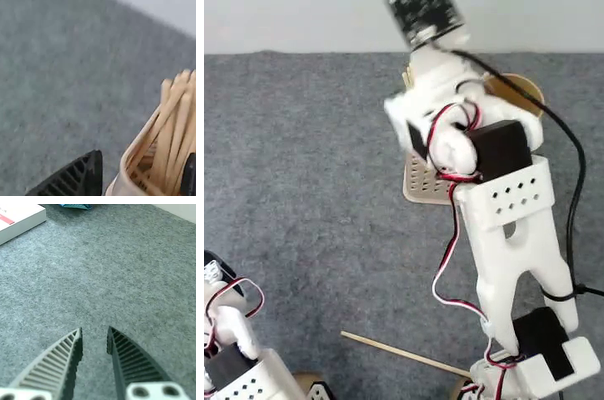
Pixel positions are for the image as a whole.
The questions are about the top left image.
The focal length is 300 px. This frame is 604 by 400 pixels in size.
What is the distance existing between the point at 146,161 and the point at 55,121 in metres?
0.177

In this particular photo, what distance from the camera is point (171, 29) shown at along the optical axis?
488mm

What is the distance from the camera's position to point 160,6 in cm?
46.0

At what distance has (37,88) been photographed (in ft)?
1.359

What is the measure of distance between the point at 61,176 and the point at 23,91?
12.33 inches

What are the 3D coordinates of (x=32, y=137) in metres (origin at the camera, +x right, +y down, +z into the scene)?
(-0.079, 0.049, 0.375)

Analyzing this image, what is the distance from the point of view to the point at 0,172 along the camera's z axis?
13.81 inches

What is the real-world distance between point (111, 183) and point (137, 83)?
15.6 cm

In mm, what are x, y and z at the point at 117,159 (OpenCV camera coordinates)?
(24, 75, 366)

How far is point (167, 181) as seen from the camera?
0.228m

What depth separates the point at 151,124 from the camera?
0.215 meters

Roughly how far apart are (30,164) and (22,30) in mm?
212

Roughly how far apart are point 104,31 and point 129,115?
0.504ft

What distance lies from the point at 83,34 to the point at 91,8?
2.25 inches

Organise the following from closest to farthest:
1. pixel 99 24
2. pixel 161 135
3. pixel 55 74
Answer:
pixel 161 135 → pixel 55 74 → pixel 99 24

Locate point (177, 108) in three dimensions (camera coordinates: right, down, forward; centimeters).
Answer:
(5.5, 0.8, 20.5)

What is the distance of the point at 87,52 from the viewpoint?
17.90 inches

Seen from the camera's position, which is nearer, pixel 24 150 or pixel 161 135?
pixel 161 135

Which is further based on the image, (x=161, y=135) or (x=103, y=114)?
(x=103, y=114)

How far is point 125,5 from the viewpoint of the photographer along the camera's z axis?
1.669 feet

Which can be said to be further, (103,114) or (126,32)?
(126,32)

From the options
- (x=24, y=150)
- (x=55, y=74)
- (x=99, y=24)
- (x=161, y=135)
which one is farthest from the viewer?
(x=99, y=24)

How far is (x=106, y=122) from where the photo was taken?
0.392 metres
